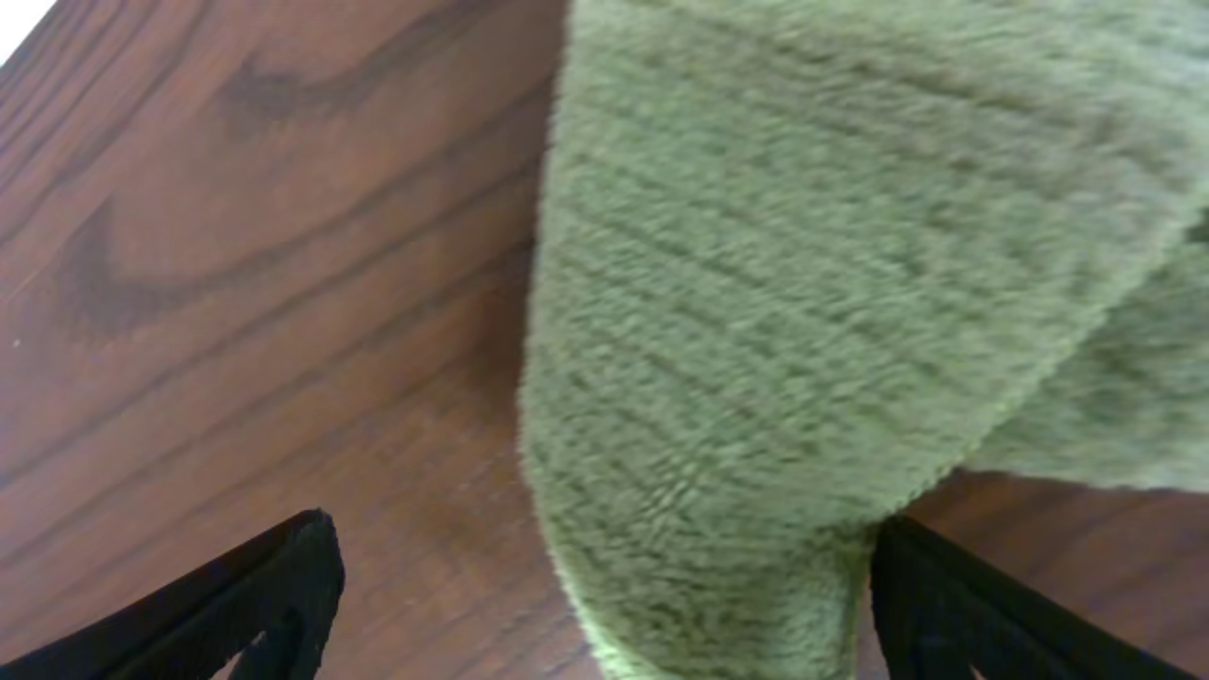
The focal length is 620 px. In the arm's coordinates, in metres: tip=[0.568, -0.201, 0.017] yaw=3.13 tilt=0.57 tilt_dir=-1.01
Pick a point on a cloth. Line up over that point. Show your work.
Cloth: pixel (871, 289)
Going straight down, the gripper lands at: (600, 559)
Gap right in the image ≈ 0.040 m
Gap up in the image ≈ 0.040 m
Image right, in the arm's axes = (cos(yaw), sin(yaw)) = (cos(3.13), sin(3.13)) = (-1.000, 0.012)
Image up, in the arm's axes = (-sin(yaw), cos(yaw)) = (-0.012, -1.000)
Move = gap right · image right + gap up · image up = 0.040 · (-1.000, 0.012) + 0.040 · (-0.012, -1.000) = (-0.040, -0.040) m
New position = tip + move = (0.568, -0.201) + (-0.040, -0.040) = (0.528, -0.241) m
Distance to move = √((-0.040)² + (-0.040)²) = 0.057 m
Lined up before the move (within 0.02 m)? 0.057 ≥ 0.02, so no
